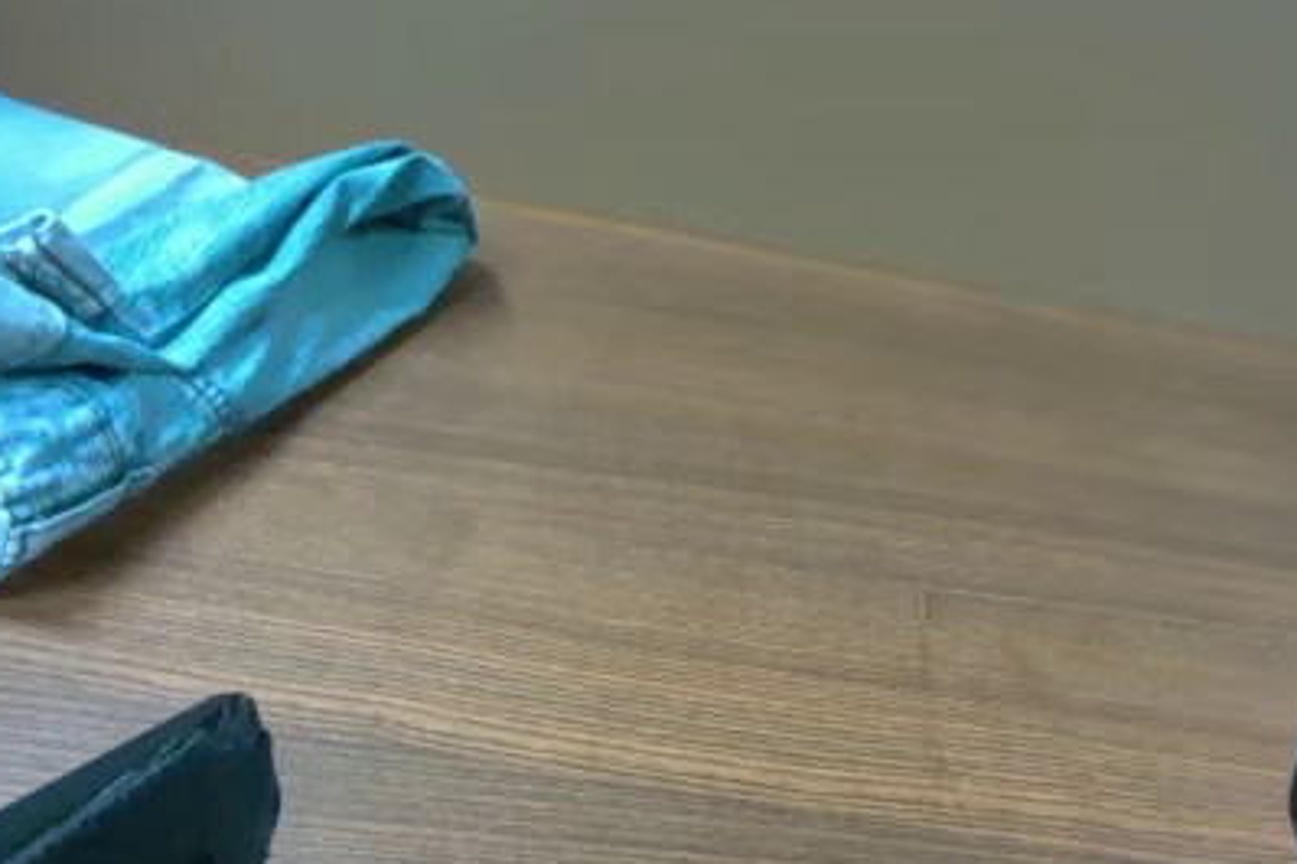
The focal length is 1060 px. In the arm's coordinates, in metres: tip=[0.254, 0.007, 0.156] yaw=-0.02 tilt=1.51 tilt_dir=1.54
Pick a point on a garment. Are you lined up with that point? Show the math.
Garment: pixel (50, 301)
Going straight down, the gripper lands: below the picture
Gap right in the picture ≈ -0.203 m
Gap up in the picture ≈ 0.213 m
Picture right, in the arm's axes = (cos(yaw), sin(yaw)) = (cos(-0.02), sin(-0.02)) = (1.000, -0.020)
Picture up, in the arm's axes = (-sin(yaw), cos(yaw)) = (0.020, 1.000)
Move = gap right × picture right + gap up × picture up = -0.203 × (1.000, -0.020) + 0.213 × (0.020, 1.000) = (-0.199, 0.217) m
Target = tip + move = (0.254, 0.007) + (-0.199, 0.217) = (0.055, 0.224) m
Length of the move = √((-0.199)² + 0.217²) = 0.294 m
Lined up (within 0.02 m)? 0.294 ≥ 0.02, so no
